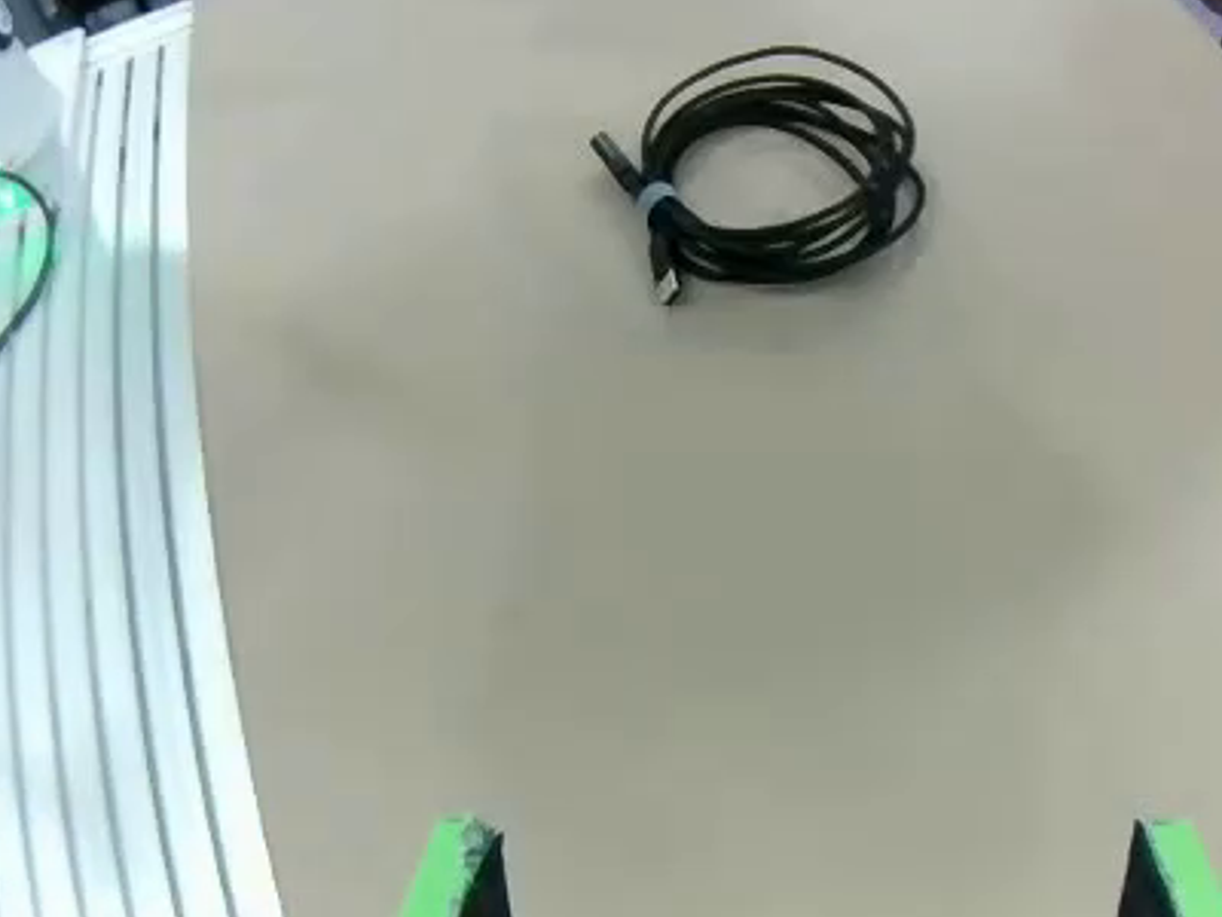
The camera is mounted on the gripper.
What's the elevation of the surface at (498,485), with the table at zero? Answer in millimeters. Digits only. 0
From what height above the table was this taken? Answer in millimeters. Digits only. 382
